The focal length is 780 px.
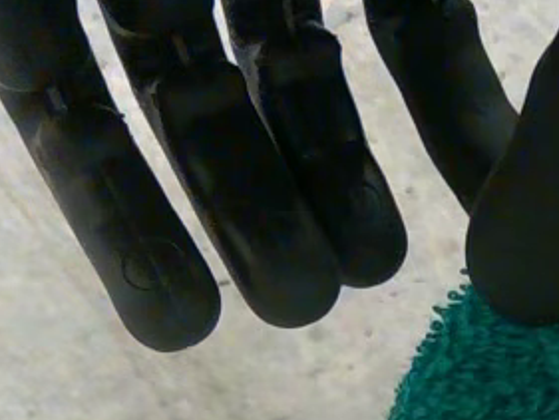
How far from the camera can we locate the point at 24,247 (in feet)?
1.921

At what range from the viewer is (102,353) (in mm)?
560

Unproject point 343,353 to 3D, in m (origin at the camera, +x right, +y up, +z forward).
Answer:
(0.048, -0.109, 0.583)

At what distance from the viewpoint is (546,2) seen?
75.9 centimetres

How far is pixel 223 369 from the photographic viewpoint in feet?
1.858

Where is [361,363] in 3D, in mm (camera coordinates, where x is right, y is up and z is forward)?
(62, -116, 581)

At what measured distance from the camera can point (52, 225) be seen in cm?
59.6

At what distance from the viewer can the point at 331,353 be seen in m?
0.582

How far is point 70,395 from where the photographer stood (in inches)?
21.44

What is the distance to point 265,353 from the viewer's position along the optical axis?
57.5cm

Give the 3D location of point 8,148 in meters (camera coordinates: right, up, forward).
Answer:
(-0.197, 0.043, 0.617)

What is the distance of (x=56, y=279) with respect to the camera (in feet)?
1.898
